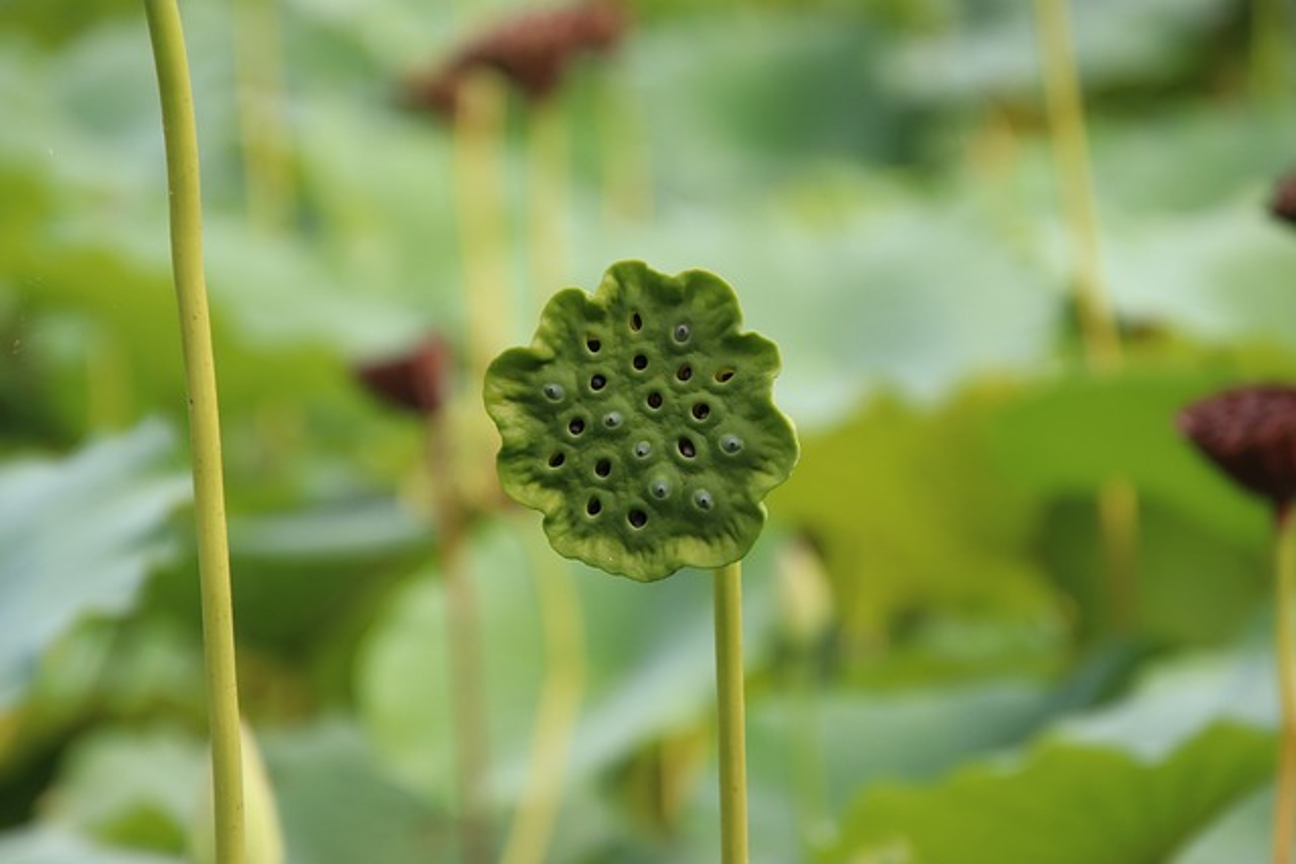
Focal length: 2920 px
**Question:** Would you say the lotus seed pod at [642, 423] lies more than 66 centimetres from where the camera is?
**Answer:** yes

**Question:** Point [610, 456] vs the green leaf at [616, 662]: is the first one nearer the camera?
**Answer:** yes

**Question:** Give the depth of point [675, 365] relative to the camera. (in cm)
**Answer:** 103.6 centimetres

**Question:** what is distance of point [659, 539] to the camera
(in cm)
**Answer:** 102.8 centimetres

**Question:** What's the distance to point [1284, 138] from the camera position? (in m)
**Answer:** 2.911 metres

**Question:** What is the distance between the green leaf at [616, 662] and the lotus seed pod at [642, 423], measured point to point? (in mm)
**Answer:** 1069 millimetres

